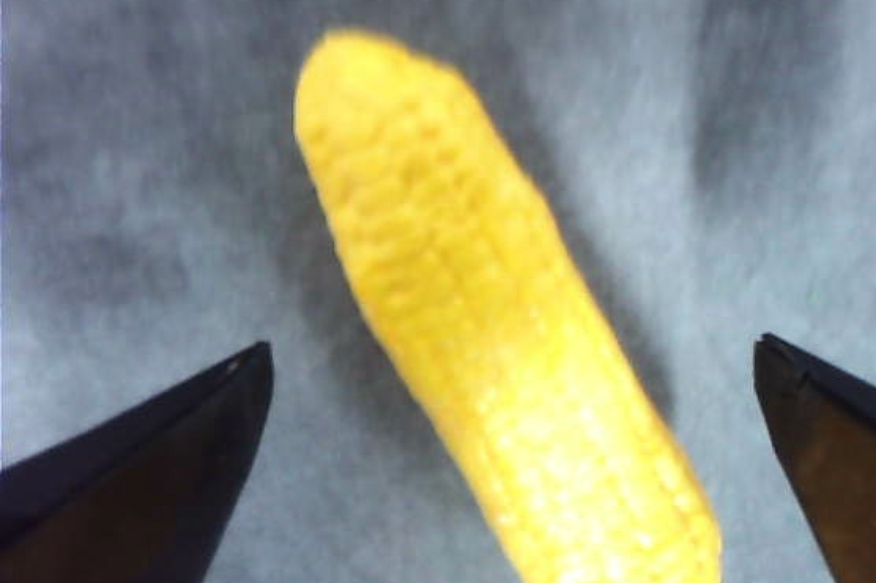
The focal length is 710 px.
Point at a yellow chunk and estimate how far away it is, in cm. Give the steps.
Location: (470, 293)
Opposite edges: (404, 378), (582, 280)
Size in the image = √((582 − 404)² + (378 − 280)²) = 203 px
Physical size ≈ 3.8 cm
Distance from the camera = focal length × physical size / size in the image = 710 × 3.8 / 203 = 13.3 cm
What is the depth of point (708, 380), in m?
0.179
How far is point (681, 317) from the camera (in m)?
0.174
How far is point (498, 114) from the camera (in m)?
0.156
